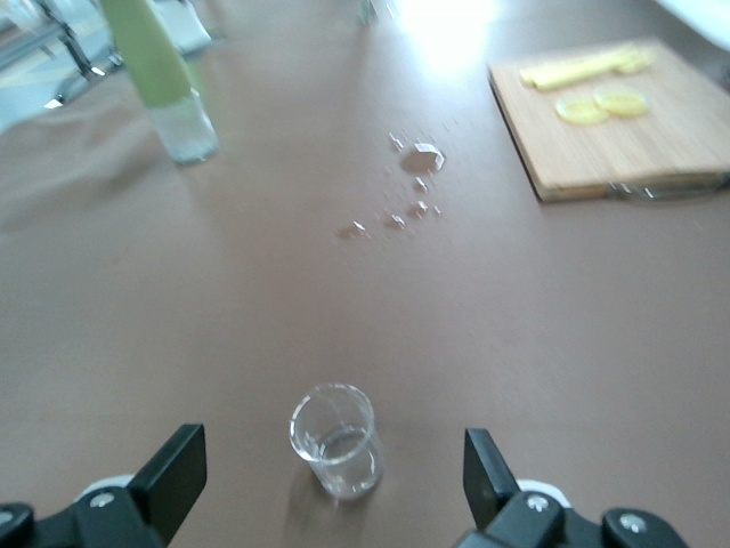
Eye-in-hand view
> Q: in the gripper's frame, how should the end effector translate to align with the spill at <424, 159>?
8.4 cm right; 15.8 cm up
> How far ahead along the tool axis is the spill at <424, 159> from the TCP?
Approx. 39.7 cm
